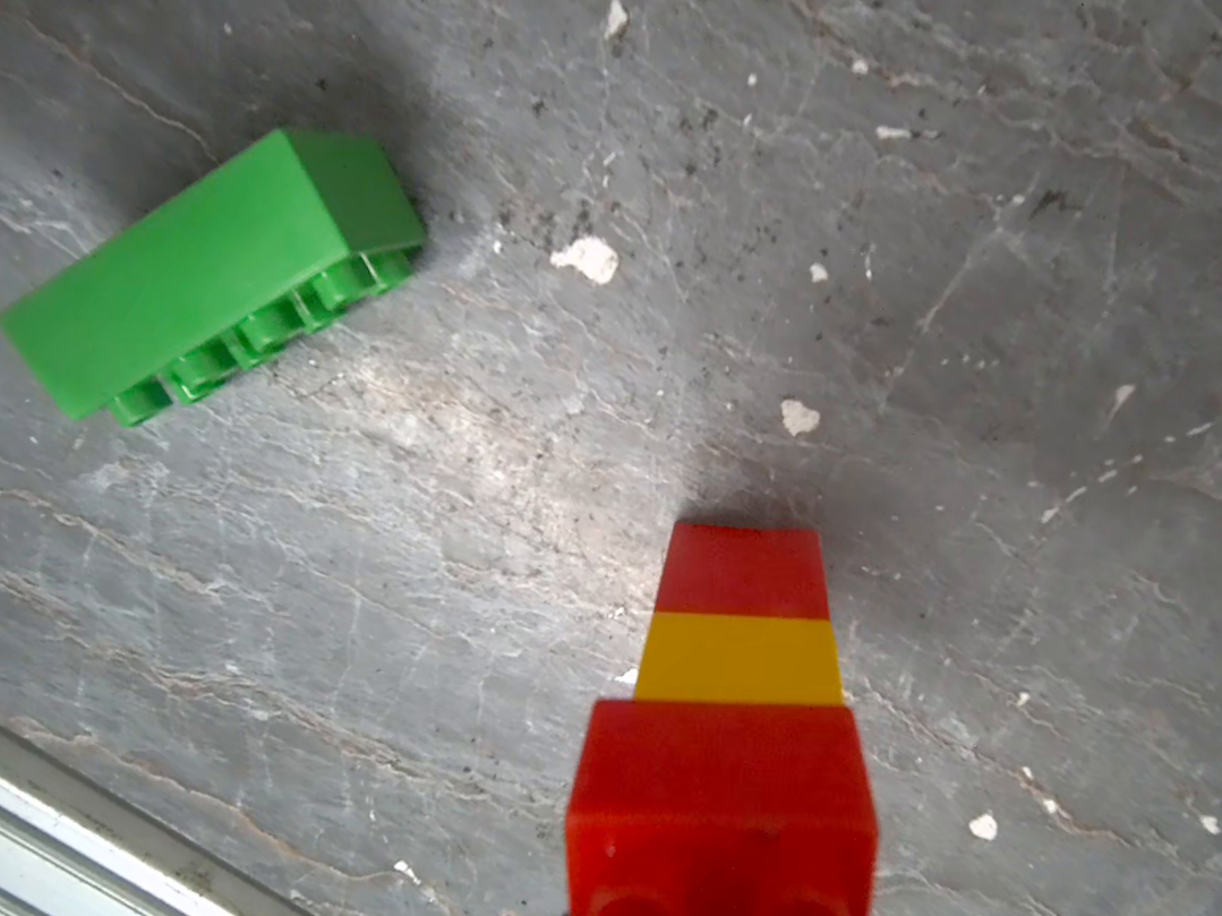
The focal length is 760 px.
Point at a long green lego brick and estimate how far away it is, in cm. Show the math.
Location: (290, 236)
Edges: (39, 380), (394, 174)
Span in pixels = √((394 - 39)² + (380 - 174)²) = 410 px
Physical span ≈ 6.8 cm
Depth = focal length · physical span / span in pixels = 760 · 6.8 / 410 = 12.6 cm
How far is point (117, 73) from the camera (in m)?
0.140
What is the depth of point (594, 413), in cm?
15.9
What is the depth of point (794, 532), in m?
0.166
